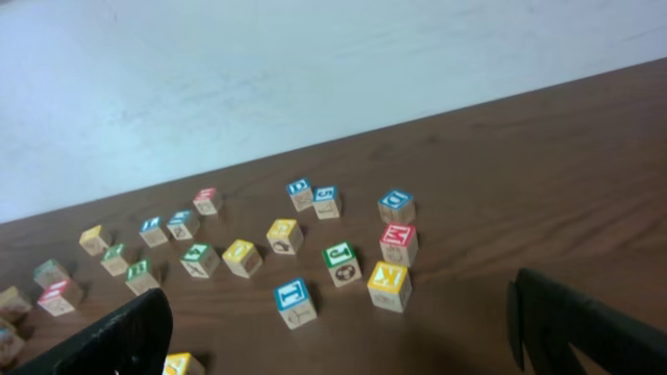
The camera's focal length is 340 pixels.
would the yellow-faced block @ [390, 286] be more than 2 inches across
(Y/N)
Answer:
N
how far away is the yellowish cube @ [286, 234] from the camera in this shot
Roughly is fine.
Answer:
16 inches
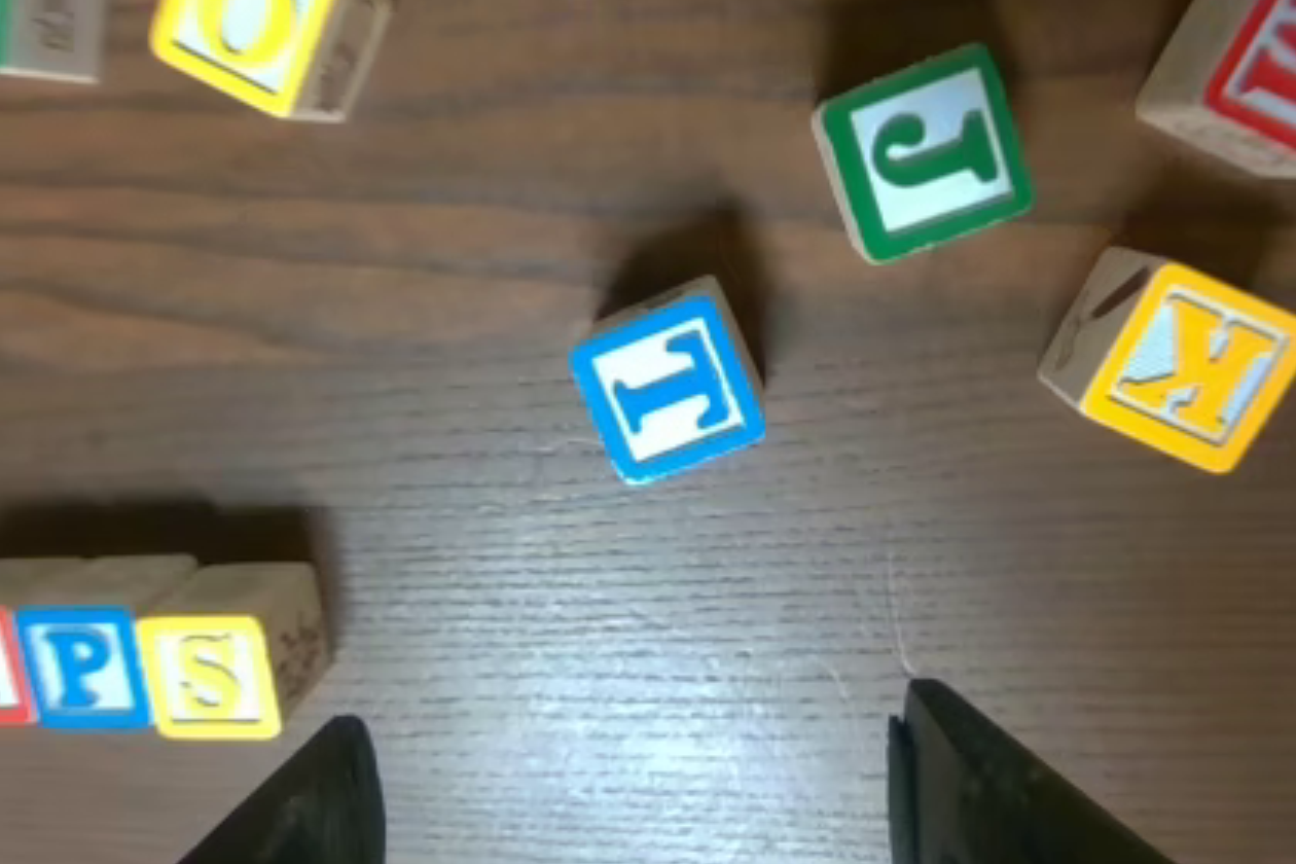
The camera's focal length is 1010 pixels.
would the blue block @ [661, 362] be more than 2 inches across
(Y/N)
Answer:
N
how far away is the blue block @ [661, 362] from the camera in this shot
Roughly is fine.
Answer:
7 inches
